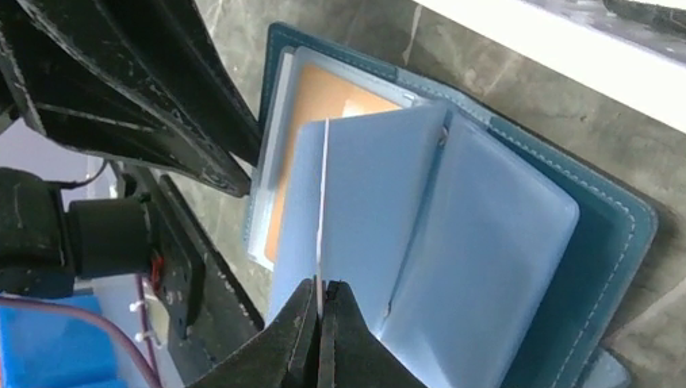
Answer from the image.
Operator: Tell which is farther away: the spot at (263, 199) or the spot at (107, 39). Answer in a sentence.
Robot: The spot at (263, 199) is further.
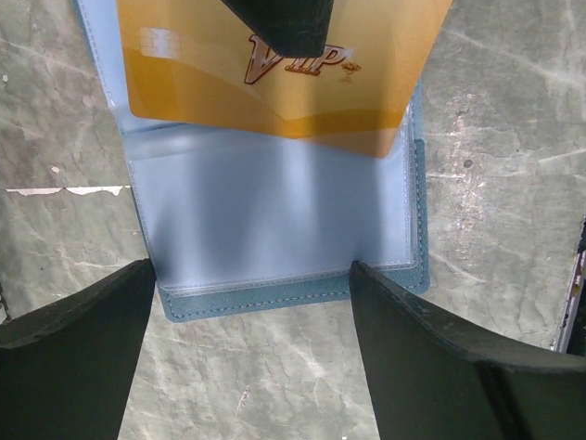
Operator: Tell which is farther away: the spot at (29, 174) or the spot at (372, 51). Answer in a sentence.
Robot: The spot at (29, 174) is further.
